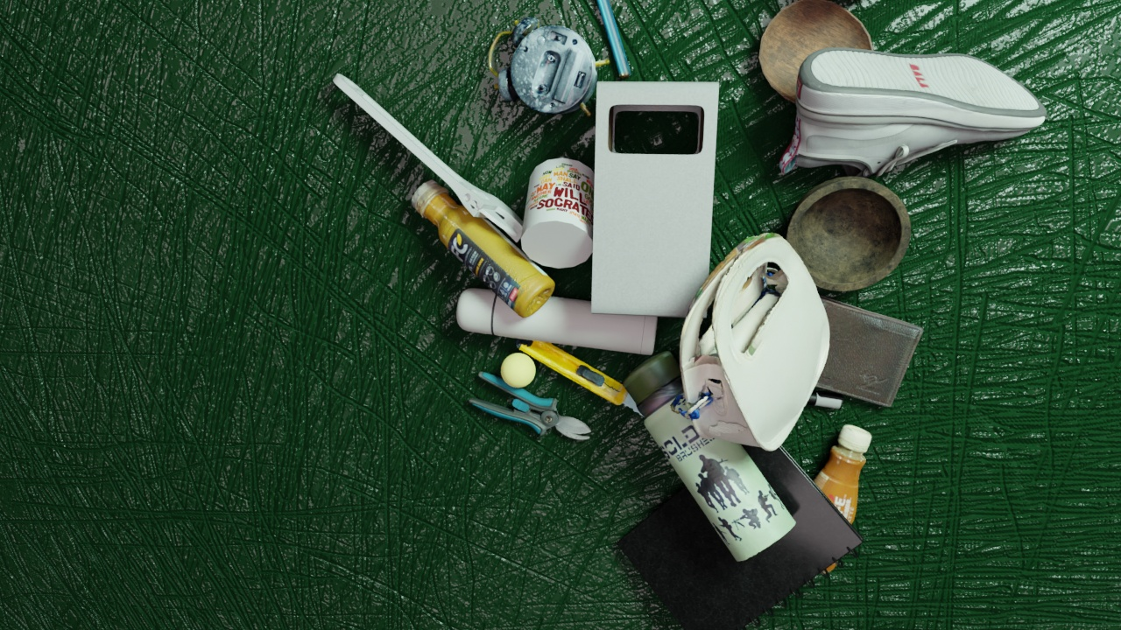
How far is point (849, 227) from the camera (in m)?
0.815
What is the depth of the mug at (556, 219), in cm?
86.1
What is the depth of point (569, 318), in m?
0.880
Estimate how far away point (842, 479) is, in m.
0.875
